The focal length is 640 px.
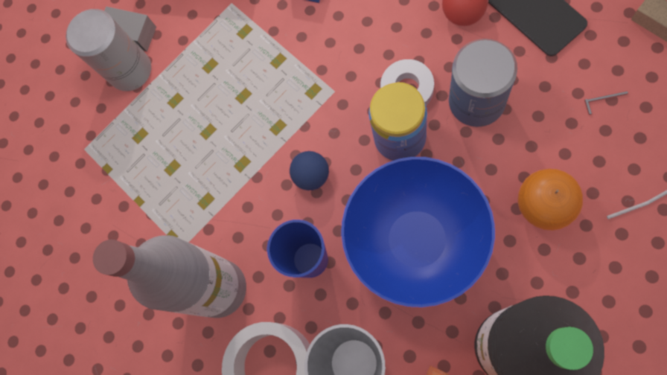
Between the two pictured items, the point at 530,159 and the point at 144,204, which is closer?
the point at 530,159

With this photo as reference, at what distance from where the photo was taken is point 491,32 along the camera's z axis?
2.828 feet

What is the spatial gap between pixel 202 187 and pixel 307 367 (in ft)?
0.99

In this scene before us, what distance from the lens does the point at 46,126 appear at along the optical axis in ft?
3.00

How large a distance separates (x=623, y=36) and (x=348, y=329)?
1.725 feet

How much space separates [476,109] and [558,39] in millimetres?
174

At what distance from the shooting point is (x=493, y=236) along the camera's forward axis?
72.6 centimetres

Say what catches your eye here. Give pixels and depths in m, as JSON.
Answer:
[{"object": "cup", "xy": [297, 249], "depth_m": 0.818}, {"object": "bottle", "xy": [174, 276], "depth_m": 0.615}, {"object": "can", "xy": [108, 50], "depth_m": 0.803}]

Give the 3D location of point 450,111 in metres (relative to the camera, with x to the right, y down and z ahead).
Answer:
(0.154, -0.101, 0.843)

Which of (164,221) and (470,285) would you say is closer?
(470,285)

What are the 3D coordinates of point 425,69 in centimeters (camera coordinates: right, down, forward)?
(12.1, -15.6, 84.1)

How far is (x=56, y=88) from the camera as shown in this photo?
0.93m

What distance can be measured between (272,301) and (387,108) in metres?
0.29

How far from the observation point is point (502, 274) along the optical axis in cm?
78.4

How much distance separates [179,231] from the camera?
85.1cm

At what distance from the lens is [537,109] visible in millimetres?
828

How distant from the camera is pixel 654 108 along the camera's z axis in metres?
0.81

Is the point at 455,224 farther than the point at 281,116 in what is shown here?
No
